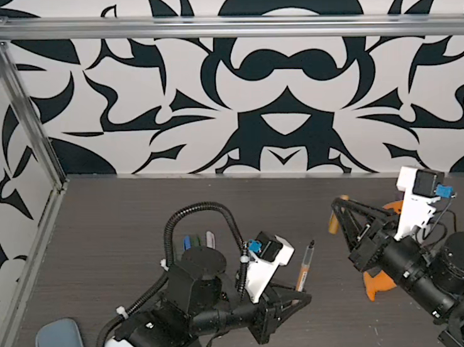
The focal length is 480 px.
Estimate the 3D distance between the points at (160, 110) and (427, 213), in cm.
76.0
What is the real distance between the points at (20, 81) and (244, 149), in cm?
53.9
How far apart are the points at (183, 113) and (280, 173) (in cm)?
30.5
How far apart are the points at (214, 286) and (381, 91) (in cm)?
73.9
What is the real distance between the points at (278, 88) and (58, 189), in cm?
64.2
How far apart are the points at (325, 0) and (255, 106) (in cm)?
28.5
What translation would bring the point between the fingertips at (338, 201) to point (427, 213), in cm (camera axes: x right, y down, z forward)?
9.7, 2.0, -7.9
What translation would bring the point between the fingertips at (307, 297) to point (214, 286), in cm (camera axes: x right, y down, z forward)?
-12.6, -3.3, -13.8
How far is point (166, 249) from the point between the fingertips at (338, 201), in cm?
25.0
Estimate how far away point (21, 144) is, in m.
1.162
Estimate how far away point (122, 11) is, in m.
0.966
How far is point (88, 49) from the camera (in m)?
1.022
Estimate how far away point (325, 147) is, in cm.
123.0
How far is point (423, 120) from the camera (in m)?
1.172
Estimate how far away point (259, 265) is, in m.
0.638
